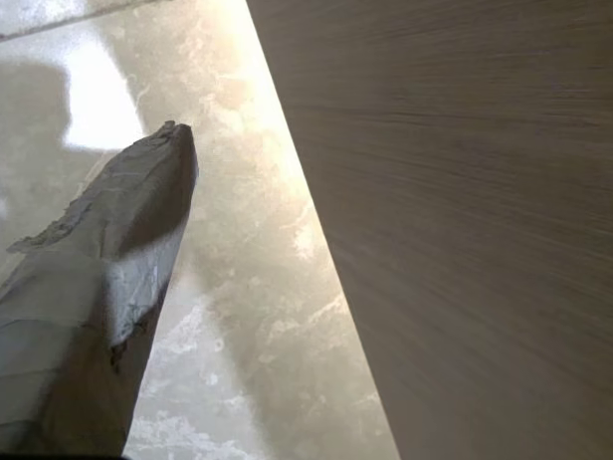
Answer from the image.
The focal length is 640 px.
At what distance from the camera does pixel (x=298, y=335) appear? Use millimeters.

632

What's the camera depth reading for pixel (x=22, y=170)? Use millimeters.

532

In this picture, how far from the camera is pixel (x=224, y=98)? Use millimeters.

569

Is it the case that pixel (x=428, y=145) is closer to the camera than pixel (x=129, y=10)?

Yep

